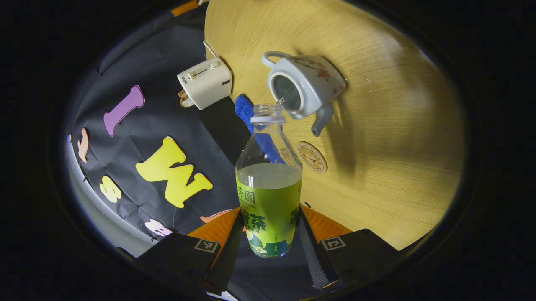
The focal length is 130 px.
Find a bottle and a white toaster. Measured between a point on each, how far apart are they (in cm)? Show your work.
Bottle: pixel (269, 167), depth ≈ 9.4 cm
White toaster: pixel (205, 80), depth ≈ 30.1 cm
Offset in the image plane ≈ 30.7 cm
Depth offset = 30.1 - 9.4 = 20.7 cm
Distance = sqrt(offset in the image plane^2 + depth offset^2) = sqrt(30.7^2 + 20.7^2) = 37.0 cm
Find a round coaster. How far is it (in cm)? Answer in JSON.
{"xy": [311, 156], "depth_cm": 30.9}
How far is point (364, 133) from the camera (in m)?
0.139
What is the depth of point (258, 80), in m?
0.268
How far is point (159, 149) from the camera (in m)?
0.468
